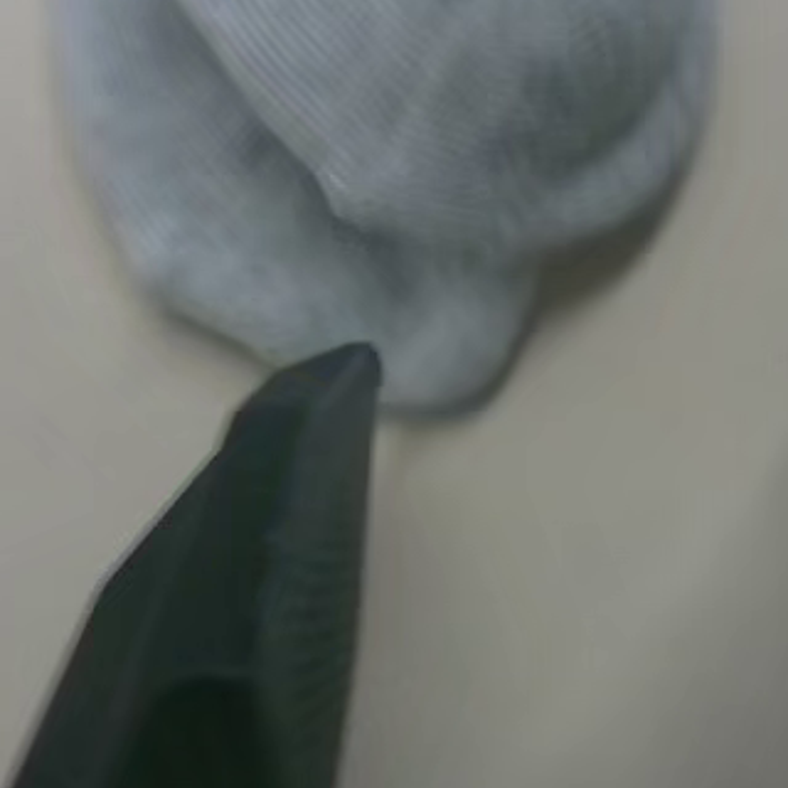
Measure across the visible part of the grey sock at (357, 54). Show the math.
Actual size ≈ 8.3 cm
Edges: (65, 54), (710, 54)
Size in the image = 710 - 65 = 645 px
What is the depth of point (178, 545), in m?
0.064
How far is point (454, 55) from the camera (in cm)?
10.3
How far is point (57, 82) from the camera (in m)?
0.121
